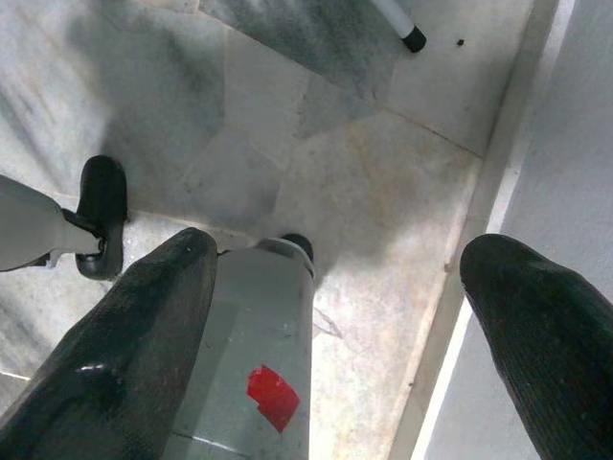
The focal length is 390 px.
Comparing how far the surface at (x=520, y=103) and the surface at (x=578, y=102) are from the camera, the nearer is the surface at (x=578, y=102).
Comparing how far the surface at (x=195, y=321) and the surface at (x=466, y=54) are from the camera, the nearer is the surface at (x=195, y=321).
Comparing how far the surface at (x=527, y=368) and the surface at (x=396, y=292) are from the camera, the nearer is the surface at (x=527, y=368).
